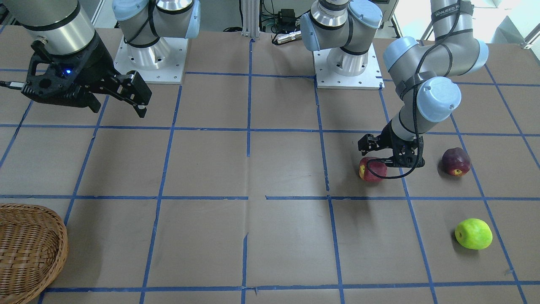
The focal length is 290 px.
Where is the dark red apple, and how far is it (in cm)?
(455, 161), 87.2 cm
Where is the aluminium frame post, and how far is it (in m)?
(250, 8), 1.089 m
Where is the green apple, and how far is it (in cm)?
(472, 234), 76.2 cm
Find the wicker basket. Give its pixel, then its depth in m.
(33, 240), 0.748 m
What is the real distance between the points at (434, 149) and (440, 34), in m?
0.438
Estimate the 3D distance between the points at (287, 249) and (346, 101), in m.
0.562
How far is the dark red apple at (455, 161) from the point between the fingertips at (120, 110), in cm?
89.8
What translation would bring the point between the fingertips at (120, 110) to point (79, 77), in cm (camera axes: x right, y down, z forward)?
0.6, -3.1, -13.2
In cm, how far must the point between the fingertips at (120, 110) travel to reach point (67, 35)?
19.9
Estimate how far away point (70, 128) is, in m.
0.940
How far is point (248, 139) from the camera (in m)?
0.952
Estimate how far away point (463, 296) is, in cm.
74.7
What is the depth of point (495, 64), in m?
1.175
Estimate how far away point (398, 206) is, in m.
0.861
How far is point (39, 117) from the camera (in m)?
0.954
